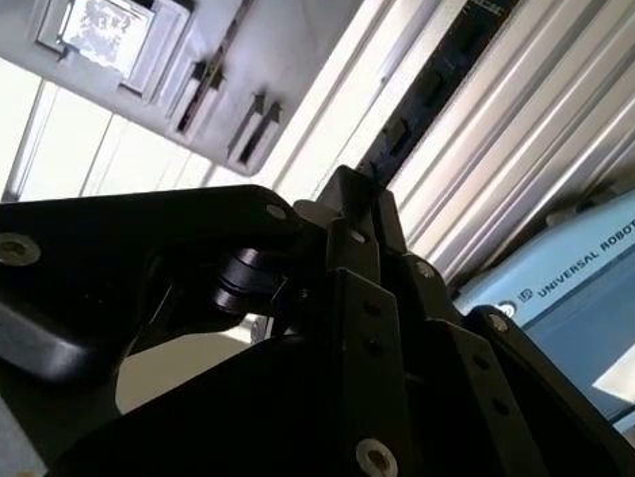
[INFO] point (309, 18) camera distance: 27.5 centimetres
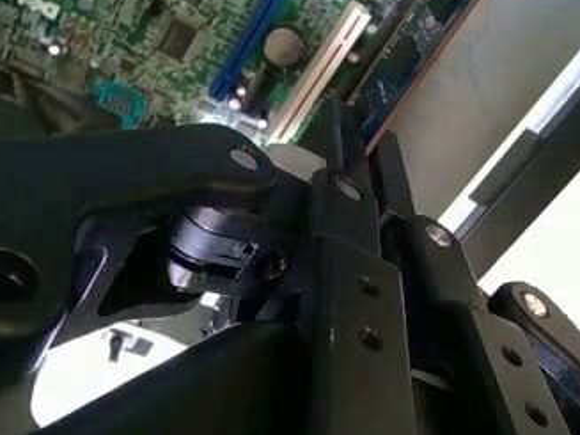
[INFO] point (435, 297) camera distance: 10.5 centimetres
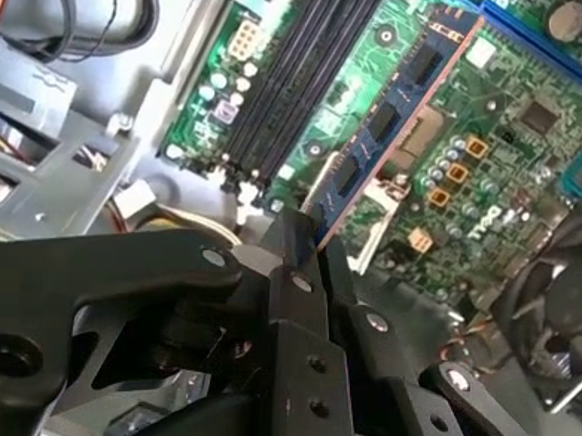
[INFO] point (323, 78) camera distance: 33.9 centimetres
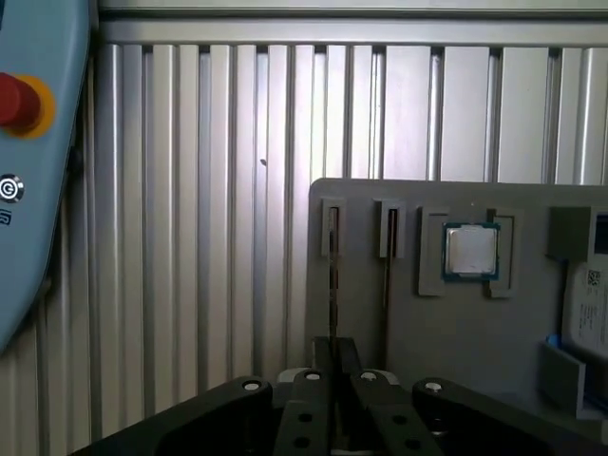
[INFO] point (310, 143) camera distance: 25.6 centimetres
